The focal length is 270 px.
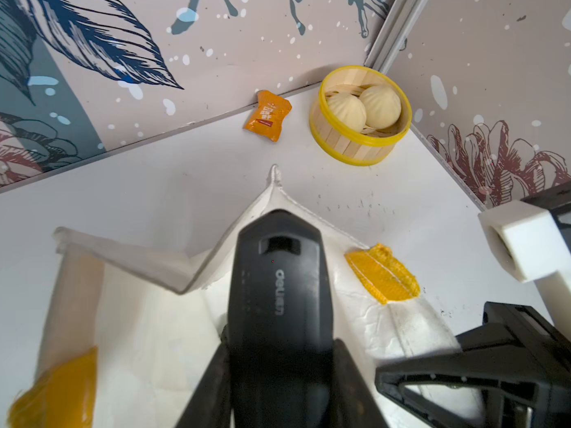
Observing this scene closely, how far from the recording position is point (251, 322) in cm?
8.0

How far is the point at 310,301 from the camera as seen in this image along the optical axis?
0.267 feet

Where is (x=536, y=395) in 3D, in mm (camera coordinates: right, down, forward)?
(116, 78, 137)

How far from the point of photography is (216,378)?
0.256 ft

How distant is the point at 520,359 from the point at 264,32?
0.473 meters

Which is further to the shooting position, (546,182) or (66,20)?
(546,182)

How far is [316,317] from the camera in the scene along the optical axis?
0.266 feet

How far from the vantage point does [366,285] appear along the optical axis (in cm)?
17.4

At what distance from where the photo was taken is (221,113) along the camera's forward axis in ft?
1.629

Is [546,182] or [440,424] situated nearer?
[440,424]

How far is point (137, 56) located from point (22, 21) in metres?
0.117

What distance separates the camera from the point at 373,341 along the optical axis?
0.599ft

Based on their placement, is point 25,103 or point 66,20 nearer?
point 66,20

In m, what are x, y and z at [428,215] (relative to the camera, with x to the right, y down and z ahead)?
(0.239, 0.001, 0.473)

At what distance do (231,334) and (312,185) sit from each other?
1.251ft

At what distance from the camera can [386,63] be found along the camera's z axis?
0.593 metres

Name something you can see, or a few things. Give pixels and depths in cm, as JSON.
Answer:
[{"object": "black art knife", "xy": [278, 292], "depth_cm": 8.1}]

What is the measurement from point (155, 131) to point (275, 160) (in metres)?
0.208
